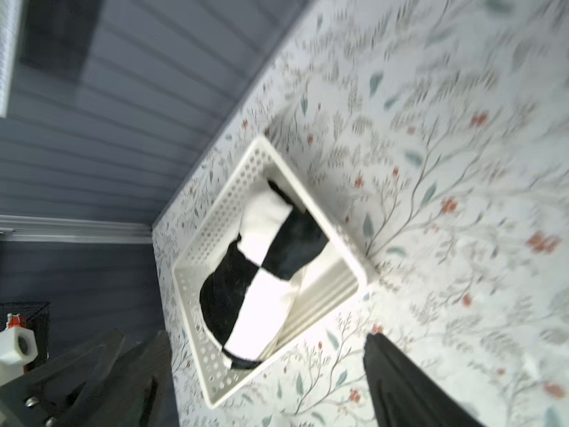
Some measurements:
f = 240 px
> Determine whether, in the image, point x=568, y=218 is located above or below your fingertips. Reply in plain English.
Point x=568, y=218 appears above the fingertips in the image.
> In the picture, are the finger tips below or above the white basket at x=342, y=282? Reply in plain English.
In the picture, the finger tips are below the white basket at x=342, y=282.
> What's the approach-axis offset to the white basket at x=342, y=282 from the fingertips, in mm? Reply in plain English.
In the gripper's forward direction, the gap from the tips to the white basket at x=342, y=282 measures 209 mm.
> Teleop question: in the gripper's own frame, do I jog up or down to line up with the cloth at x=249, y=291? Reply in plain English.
To aim directly at the cloth at x=249, y=291, the end effector must shift, in its own frame, down.
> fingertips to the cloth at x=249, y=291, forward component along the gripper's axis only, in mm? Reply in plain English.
Along where the gripper points, the separation between its tips and the cloth at x=249, y=291 is 177 mm.
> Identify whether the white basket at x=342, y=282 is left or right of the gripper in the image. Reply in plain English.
The lateral correction needed for the white basket at x=342, y=282 is to the right.
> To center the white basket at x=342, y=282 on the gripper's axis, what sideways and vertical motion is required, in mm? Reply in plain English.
Aligning the claw with the white basket at x=342, y=282 in the gripper's own frame takes 102 mm right and 156 mm down.
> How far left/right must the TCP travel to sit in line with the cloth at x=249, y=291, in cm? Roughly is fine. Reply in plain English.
The horizontal offset in the image from the tool tip to the cloth at x=249, y=291 is 3 cm left.
